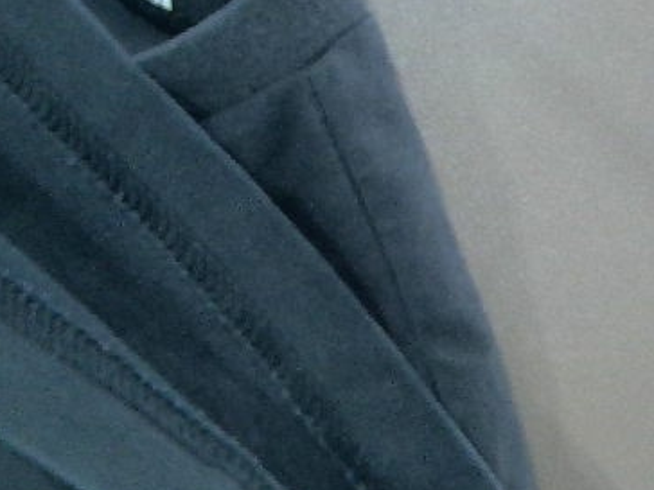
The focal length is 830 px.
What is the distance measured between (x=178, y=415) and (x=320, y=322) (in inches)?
1.17

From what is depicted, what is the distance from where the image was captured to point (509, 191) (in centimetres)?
15.4

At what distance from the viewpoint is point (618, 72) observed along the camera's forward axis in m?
0.15

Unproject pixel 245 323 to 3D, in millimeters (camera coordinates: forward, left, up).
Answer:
(149, 14, -14)

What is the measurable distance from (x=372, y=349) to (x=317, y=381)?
11mm

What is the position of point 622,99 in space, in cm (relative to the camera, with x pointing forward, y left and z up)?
(15.2, -5.6, 2.8)

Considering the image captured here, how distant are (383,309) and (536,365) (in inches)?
1.21

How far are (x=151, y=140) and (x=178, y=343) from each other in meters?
0.04

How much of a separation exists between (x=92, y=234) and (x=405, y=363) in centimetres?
6.0

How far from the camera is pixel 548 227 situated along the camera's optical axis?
0.501 ft

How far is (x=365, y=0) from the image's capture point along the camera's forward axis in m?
0.15

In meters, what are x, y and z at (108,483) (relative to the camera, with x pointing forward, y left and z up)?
(0.149, 0.037, -0.041)

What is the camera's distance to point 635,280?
150 millimetres

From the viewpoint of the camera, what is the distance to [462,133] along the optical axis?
0.16 meters

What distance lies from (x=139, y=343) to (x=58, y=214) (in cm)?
2.7

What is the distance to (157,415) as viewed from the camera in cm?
15.0

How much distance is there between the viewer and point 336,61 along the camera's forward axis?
0.15 metres

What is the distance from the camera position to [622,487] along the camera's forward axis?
14.8 centimetres
